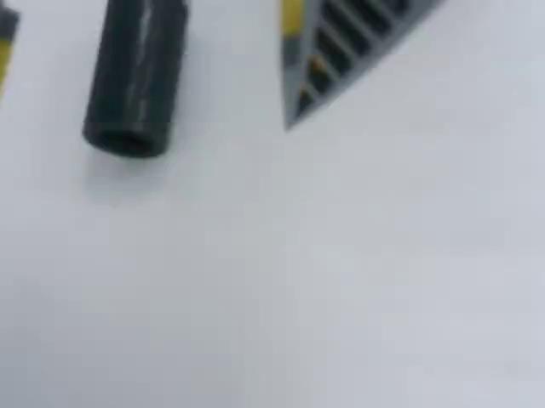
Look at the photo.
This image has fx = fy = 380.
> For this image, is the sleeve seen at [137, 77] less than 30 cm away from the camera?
Yes
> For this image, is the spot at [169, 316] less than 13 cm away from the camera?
No
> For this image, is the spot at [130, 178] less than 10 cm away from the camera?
No
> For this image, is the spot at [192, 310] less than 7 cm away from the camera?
No
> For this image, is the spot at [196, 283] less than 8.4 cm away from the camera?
No
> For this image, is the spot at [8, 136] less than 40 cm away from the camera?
Yes
